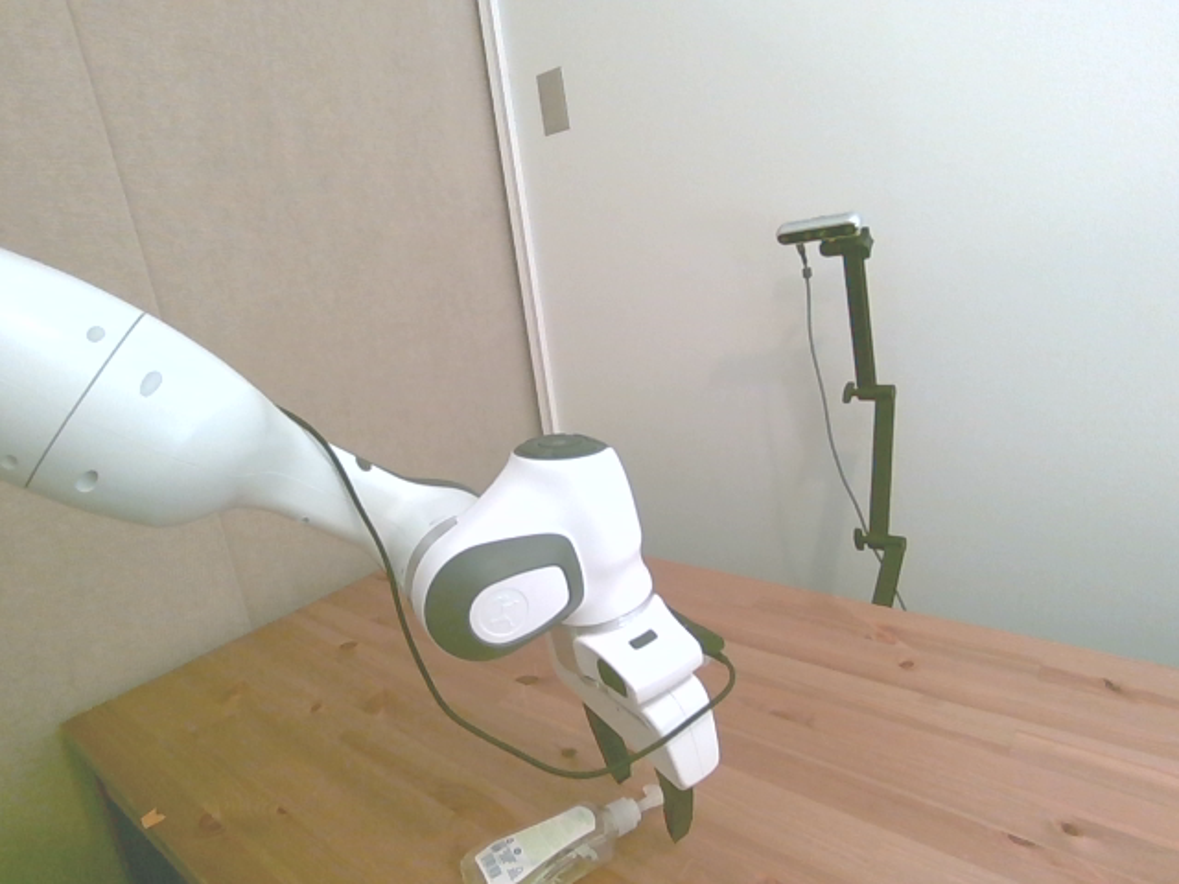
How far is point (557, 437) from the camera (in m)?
0.533
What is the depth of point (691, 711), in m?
0.507
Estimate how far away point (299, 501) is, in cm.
51.1
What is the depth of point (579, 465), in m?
0.497
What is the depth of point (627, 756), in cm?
66.3
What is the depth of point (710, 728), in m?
0.514
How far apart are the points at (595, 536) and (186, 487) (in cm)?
25.3
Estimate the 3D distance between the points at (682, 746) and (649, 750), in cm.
5.0
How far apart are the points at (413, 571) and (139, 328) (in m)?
0.220
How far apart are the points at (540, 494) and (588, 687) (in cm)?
21.2
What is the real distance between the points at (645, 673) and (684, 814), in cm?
16.6
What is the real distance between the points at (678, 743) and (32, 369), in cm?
43.4
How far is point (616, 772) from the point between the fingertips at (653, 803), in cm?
4.3
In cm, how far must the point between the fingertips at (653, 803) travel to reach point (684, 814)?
5.9
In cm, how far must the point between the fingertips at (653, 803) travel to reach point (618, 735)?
6.3
